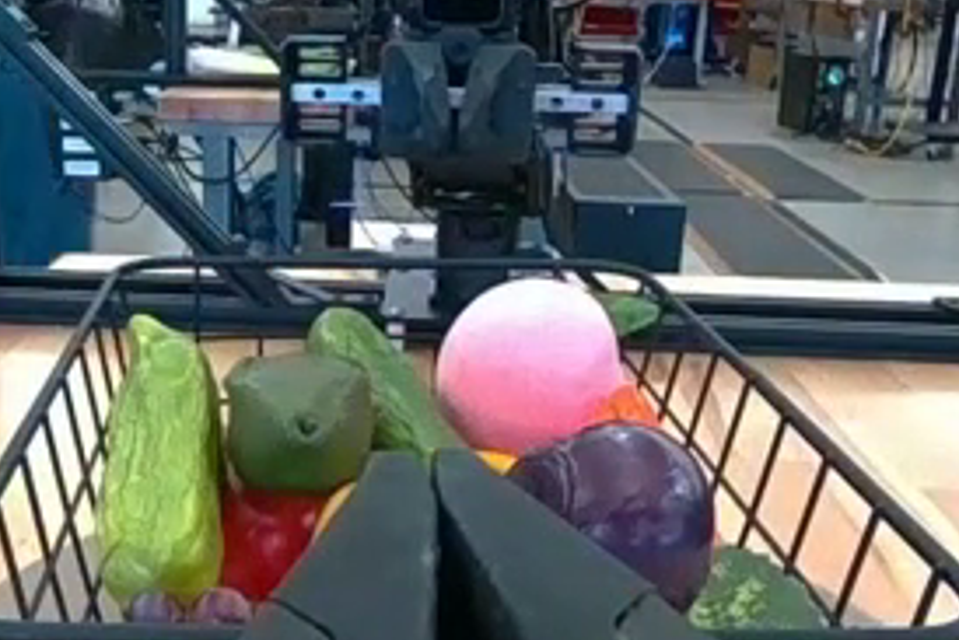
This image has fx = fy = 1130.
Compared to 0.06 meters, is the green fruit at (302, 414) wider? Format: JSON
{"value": false}
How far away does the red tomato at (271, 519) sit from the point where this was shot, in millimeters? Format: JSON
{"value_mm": 368}
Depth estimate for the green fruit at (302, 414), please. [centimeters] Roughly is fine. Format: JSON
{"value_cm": 35}
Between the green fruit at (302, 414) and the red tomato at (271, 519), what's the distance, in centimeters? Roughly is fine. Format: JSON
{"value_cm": 4}
